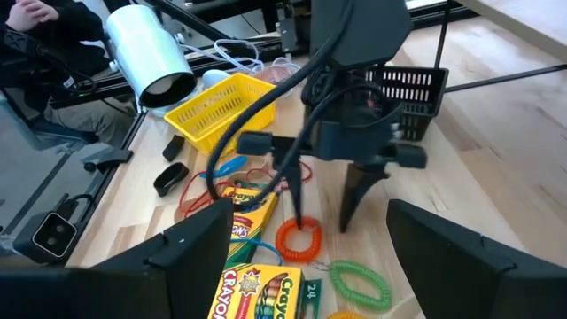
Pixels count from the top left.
Measured only along the gripper's pointing direction, how far away from the fingertips is the crayon box seen at (259, 289) in cm?
10.2
vertical distance from gripper axis to the crayon box seen at (259, 289) (end-effector frame) in cm? Use signs: + is up.
-13.9
Should the end effector go left or right so it's aligned with the yellow bin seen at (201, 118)?
left
